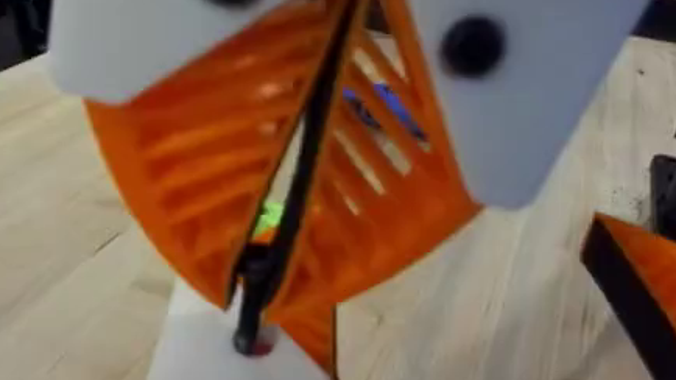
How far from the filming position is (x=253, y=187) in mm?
132

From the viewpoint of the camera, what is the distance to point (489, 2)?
103 mm

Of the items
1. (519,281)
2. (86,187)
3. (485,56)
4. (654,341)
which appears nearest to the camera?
(485,56)

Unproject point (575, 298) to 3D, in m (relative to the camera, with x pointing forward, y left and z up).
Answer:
(0.403, -0.168, -0.077)

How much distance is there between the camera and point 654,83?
726 mm

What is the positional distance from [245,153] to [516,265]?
0.347 m

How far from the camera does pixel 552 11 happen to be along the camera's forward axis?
0.105 meters

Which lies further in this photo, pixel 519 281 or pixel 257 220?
pixel 519 281

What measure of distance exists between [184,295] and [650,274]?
135mm

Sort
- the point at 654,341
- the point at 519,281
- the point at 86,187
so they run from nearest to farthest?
1. the point at 654,341
2. the point at 519,281
3. the point at 86,187

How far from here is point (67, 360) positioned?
0.334m

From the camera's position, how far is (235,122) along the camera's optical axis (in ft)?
0.330

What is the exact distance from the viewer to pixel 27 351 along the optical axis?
33.7cm

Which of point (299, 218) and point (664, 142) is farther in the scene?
point (664, 142)

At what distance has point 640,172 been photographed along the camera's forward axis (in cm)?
54.7

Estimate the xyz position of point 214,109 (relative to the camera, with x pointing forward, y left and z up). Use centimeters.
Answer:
(9.7, 2.1, 1.4)

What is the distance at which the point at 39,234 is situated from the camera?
42.5cm

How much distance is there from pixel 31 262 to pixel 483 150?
38.1 cm

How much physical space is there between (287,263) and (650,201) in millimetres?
464

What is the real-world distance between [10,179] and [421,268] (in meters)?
0.355

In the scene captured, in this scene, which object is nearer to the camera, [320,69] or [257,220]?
[320,69]

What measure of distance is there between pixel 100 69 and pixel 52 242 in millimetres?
380

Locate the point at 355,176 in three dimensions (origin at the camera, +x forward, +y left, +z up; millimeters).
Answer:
(131, -4, 3)
